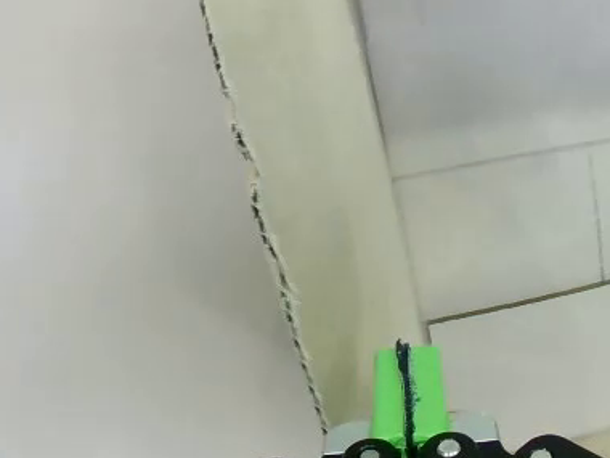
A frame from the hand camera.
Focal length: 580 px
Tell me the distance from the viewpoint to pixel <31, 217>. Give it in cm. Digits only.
38.6
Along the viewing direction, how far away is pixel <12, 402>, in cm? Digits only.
44.2
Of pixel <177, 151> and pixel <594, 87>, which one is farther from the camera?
pixel <177, 151>
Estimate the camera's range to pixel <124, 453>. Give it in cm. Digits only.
43.8
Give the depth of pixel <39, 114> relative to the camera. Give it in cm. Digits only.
36.3
